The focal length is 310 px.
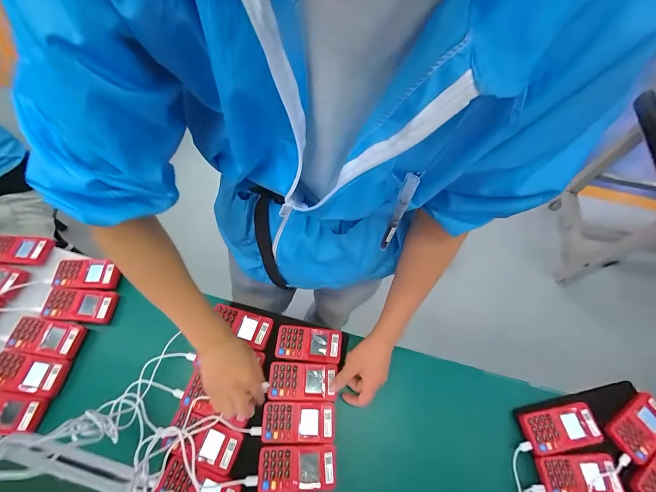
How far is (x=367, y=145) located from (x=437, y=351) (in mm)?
2311

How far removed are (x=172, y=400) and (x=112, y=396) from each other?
6.33 inches

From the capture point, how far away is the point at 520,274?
203.0 cm

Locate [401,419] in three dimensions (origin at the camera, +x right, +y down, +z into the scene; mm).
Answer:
(157, 371, 663)

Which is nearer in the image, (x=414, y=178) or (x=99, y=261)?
(x=414, y=178)

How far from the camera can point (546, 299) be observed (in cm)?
184.8

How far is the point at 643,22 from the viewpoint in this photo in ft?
0.607

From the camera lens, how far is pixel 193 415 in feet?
1.712

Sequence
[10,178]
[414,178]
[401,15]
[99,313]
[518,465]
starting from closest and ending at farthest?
[401,15] < [414,178] < [518,465] < [99,313] < [10,178]

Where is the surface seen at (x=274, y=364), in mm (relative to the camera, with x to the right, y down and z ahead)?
(-96, 213, 561)

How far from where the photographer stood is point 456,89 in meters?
0.187

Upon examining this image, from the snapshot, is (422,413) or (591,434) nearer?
(591,434)

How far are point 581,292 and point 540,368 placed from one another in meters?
0.473

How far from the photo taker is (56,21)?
0.591ft

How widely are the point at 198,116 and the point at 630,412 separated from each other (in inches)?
32.96

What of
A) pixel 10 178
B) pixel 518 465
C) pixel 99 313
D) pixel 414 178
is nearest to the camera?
pixel 414 178

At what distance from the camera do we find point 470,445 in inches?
22.09

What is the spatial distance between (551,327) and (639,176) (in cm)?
90.5

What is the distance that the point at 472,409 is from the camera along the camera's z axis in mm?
590

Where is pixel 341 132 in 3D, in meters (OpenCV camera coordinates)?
(0.011, -0.093, 0.257)

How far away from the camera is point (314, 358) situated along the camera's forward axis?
1.874ft

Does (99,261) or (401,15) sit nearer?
(401,15)

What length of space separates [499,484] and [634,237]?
1.053 meters
